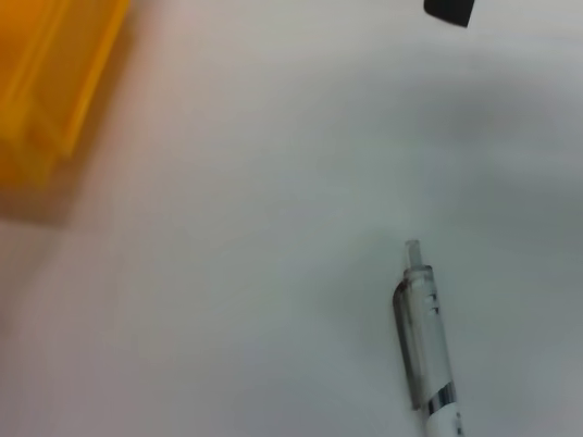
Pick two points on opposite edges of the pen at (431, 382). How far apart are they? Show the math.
Real span ≈ 1.6 cm
Opposite edges: (408, 387), (453, 379)
Span in pixels = √((453 − 408)² + (387 − 379)²) = 46 px
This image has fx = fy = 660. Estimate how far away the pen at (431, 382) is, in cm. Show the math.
Depth = focal length × real span ÷ span in pixels = 660 × 1.6 ÷ 46 = 23.0 cm
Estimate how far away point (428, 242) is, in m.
0.25
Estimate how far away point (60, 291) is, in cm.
23.9
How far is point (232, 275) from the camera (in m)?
0.24
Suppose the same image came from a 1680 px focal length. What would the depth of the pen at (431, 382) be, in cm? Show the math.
Depth = focal length × real span ÷ span in pixels = 1680 × 1.6 ÷ 46 = 58.4 cm
